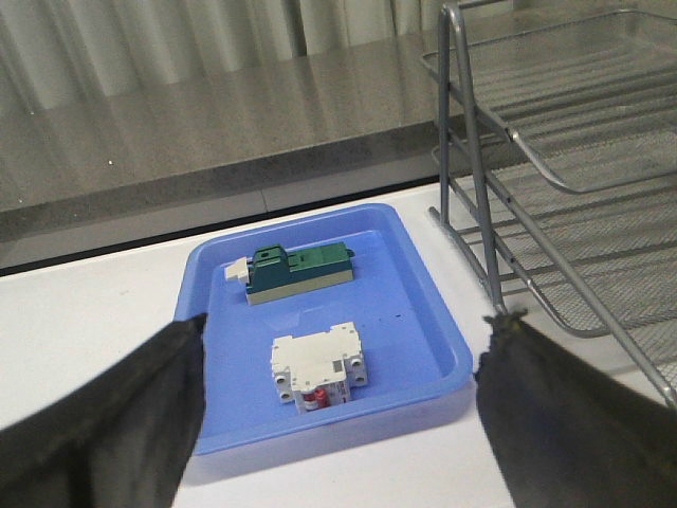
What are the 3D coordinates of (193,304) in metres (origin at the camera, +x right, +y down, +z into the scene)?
(-0.156, 0.079, 0.554)

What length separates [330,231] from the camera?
2.150 ft

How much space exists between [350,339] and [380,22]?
36.70 inches

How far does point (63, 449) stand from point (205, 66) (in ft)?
4.048

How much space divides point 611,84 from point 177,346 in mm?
525

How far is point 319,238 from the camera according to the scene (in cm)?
65.7

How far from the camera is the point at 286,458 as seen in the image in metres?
0.392

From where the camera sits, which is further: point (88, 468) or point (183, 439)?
point (183, 439)

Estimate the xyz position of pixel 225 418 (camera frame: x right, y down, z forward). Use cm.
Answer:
(-9.5, 15.7, 43.6)

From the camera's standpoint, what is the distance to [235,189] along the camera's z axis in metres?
0.719

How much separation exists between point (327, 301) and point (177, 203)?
293mm

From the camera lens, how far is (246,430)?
1.266 feet

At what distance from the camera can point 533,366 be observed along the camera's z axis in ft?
0.308

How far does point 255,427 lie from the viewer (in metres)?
0.388

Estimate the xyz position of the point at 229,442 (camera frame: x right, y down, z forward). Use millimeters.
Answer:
(-80, 154, 380)

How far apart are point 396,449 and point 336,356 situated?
83 mm

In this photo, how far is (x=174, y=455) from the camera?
9.6 cm

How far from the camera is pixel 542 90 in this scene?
1.735 ft

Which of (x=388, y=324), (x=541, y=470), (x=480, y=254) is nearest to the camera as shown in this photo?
(x=541, y=470)

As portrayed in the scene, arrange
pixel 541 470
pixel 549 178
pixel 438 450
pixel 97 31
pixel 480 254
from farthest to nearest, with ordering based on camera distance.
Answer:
pixel 97 31 > pixel 480 254 > pixel 438 450 > pixel 549 178 > pixel 541 470

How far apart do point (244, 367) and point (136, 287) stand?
0.238 m

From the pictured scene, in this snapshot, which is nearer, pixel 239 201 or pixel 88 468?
pixel 88 468

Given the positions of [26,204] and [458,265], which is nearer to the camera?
[458,265]
